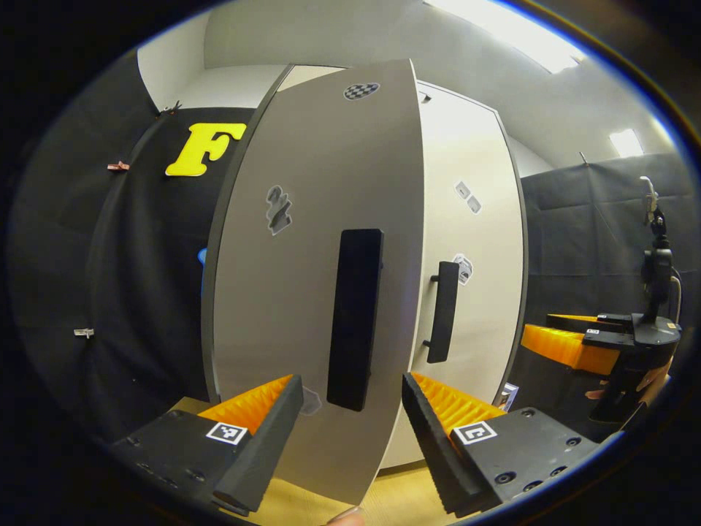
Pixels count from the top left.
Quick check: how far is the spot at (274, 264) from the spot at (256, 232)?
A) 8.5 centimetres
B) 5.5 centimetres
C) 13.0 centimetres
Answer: B
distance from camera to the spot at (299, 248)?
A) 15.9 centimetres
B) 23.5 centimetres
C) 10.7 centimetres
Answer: B
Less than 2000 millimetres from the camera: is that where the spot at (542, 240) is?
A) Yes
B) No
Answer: A
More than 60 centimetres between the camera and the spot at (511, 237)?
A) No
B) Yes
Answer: A
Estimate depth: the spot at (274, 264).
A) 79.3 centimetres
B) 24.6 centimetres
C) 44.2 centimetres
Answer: B
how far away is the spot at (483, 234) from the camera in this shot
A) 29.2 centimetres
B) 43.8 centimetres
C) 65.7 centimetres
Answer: A
